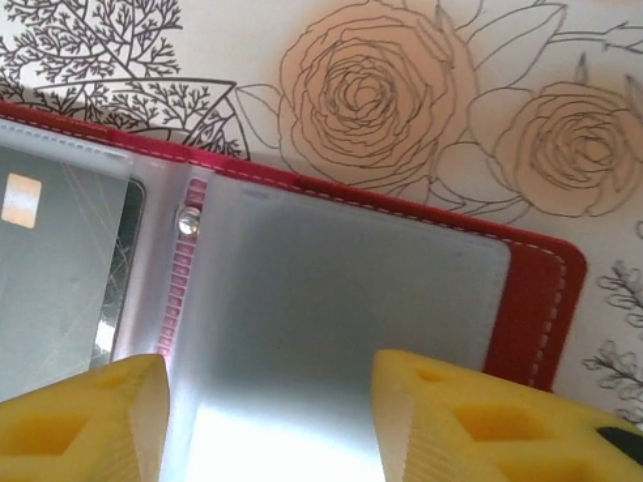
Starting at the black VIP card at column 22, row 247 and applying the offset to the red wallet at column 267, row 280 twice, on which side of the red wallet at column 267, row 280 do you land, left or right? Answer in JSON.
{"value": "right"}
Would turning the camera to the left make the black VIP card at column 22, row 247 drift toward the edge of the frame? Answer in JSON.
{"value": "no"}
